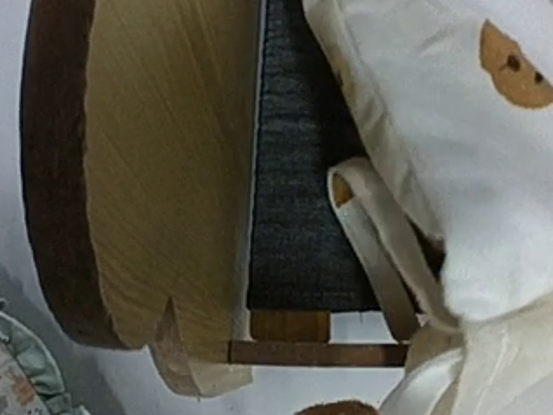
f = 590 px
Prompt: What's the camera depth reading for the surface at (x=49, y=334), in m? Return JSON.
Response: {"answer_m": 0.322}

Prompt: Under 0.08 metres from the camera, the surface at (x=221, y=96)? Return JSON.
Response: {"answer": false}

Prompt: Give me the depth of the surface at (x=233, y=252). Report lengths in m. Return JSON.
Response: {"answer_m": 0.212}

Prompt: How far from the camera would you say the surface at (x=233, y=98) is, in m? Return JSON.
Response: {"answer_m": 0.206}

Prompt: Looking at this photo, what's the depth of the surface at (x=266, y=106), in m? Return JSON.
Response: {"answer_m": 0.261}

